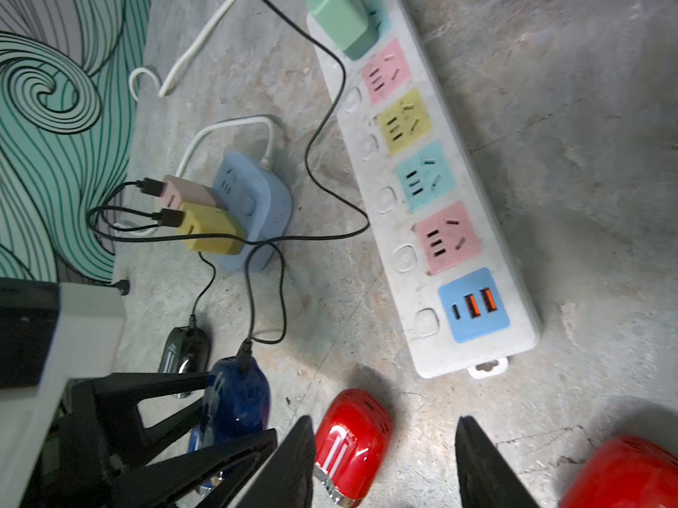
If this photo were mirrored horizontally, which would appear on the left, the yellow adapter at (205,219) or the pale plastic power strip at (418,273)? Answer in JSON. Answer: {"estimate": "the pale plastic power strip"}
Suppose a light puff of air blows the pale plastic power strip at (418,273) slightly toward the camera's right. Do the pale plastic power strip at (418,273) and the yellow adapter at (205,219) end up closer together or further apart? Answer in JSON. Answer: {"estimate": "further apart"}
